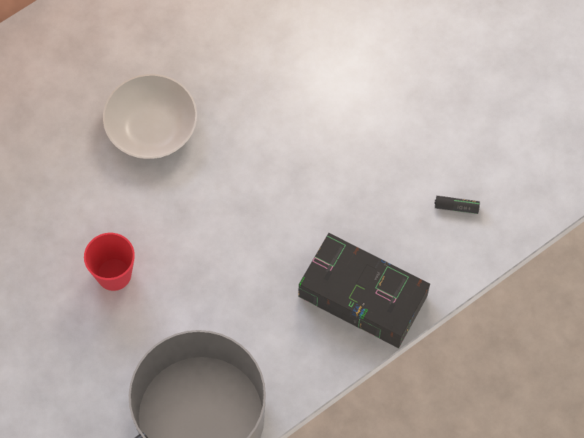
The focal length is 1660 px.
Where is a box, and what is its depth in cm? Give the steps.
Pixel: (363, 290)
Endpoints: (311, 263), (415, 316)
Size in the image = √((415 − 311)² + (316 − 263)²) = 117 px
Physical size ≈ 18.1 cm
Distance = focal length × physical size ÷ size in the image = 1660 × 18.1 ÷ 117 = 256.8 cm
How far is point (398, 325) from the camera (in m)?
2.53
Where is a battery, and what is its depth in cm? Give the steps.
Pixel: (457, 204)
Endpoints: (434, 201), (479, 207)
Size in the image = √((479 − 434)² + (207 − 201)²) = 45 px
Physical size ≈ 7.2 cm
Distance = focal length × physical size ÷ size in the image = 1660 × 7.2 ÷ 45 = 265.6 cm
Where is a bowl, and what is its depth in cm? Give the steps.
Pixel: (150, 116)
Endpoints: (103, 116), (196, 116)
Size in the image = 196 − 103 = 93 px
Physical size ≈ 15.1 cm
Distance = focal length × physical size ÷ size in the image = 1660 × 15.1 ÷ 93 = 269.5 cm
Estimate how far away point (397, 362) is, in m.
3.53
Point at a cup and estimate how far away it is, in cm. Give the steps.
Pixel: (110, 260)
Endpoints: (109, 233), (109, 290)
Size in the image = 290 − 233 = 57 px
Physical size ≈ 8.9 cm
Distance = focal length × physical size ÷ size in the image = 1660 × 8.9 ÷ 57 = 259.2 cm
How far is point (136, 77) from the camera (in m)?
2.71
